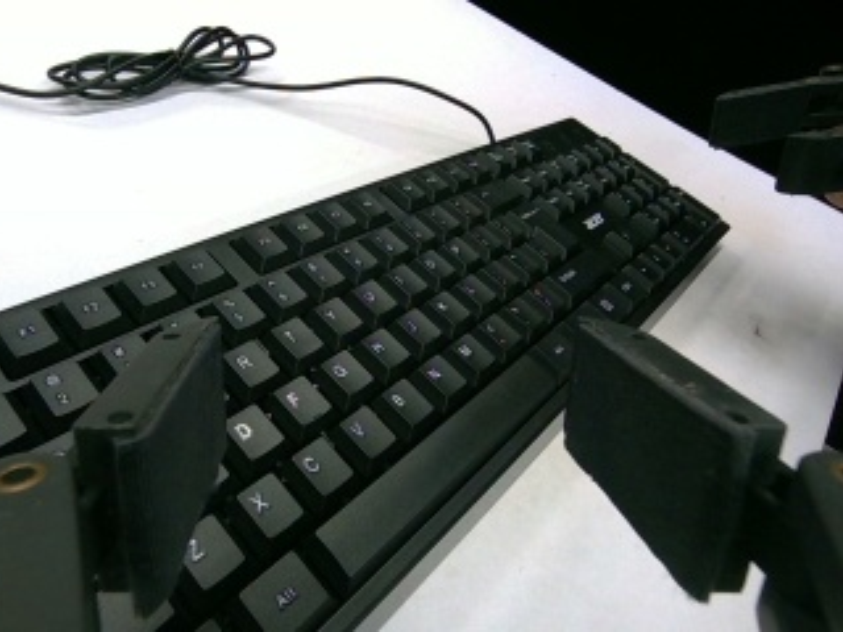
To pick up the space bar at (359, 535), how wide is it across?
1.6 cm.
